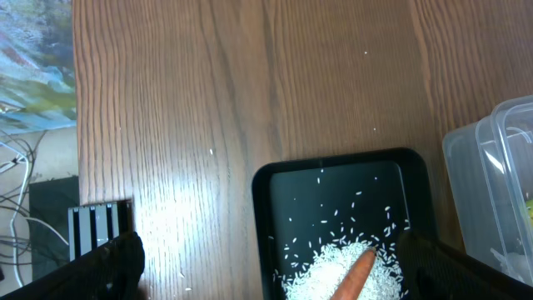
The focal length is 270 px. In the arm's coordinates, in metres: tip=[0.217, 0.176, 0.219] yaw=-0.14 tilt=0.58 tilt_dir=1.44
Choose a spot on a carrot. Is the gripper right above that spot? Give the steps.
Carrot: at (351, 287)
Spot straight below the gripper: (268, 203)
Gap right in the picture: about 0.089 m
Gap up in the picture: about -0.087 m
Picture right, in the arm's axes = (cos(yaw), sin(yaw)) = (cos(-0.14), sin(-0.14)) = (0.990, -0.140)
Picture up, in the arm's axes = (-sin(yaw), cos(yaw)) = (0.140, 0.990)
Move = gap right * picture right + gap up * picture up = 0.089 * (0.990, -0.140) + (-0.087) * (0.140, 0.990) = (0.076, -0.099) m
Target = tip + move = (0.217, 0.176) + (0.076, -0.099) = (0.293, 0.077) m
Length of the move = sqrt(0.076^2 + (-0.099)^2) = 0.125 m
Lined up (within 0.02 m)? 0.125 >= 0.02, so no
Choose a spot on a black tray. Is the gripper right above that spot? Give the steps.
Black tray: at (386, 173)
Spot straight below the gripper: (268, 203)
Gap right in the picture: about 0.139 m
Gap up in the picture: about 0.036 m
Picture right, in the arm's axes = (cos(yaw), sin(yaw)) = (cos(-0.14), sin(-0.14)) = (0.990, -0.140)
Picture up, in the arm's axes = (-sin(yaw), cos(yaw)) = (0.140, 0.990)
Move = gap right * picture right + gap up * picture up = 0.139 * (0.990, -0.140) + 0.036 * (0.140, 0.990) = (0.143, 0.016) m
Target = tip + move = (0.217, 0.176) + (0.143, 0.016) = (0.360, 0.192) m
Length of the move = sqrt(0.143^2 + 0.016^2) = 0.144 m
Lined up (within 0.02 m)? 0.144 >= 0.02, so no
